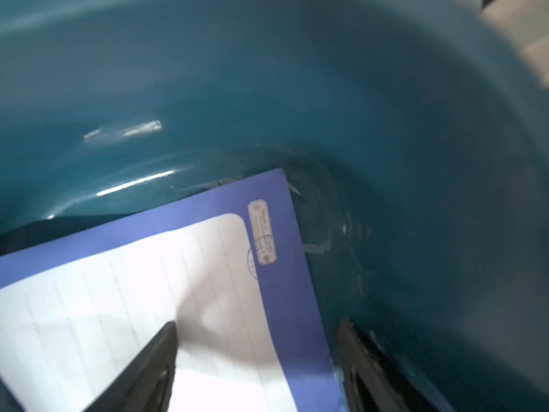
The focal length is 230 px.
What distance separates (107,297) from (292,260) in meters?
0.07

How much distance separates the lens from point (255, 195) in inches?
3.58

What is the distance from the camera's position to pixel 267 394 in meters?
0.10

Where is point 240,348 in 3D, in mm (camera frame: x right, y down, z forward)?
(-15, 56, 97)

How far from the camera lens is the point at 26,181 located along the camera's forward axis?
0.06 m

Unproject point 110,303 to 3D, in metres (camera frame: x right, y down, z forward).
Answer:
(-0.065, 0.036, 0.087)

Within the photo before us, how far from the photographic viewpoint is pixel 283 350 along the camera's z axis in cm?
9.9

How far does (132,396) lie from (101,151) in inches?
2.56

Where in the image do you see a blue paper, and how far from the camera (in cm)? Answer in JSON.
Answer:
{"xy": [143, 285], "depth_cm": 8.9}

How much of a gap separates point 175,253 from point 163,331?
0.03 m

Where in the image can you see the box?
[408, 142]

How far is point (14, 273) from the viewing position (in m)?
0.08

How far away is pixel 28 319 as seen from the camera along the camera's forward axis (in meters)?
0.08

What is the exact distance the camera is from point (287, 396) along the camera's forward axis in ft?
0.33

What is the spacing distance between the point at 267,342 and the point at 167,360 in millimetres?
39

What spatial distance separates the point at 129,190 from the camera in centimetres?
8.5
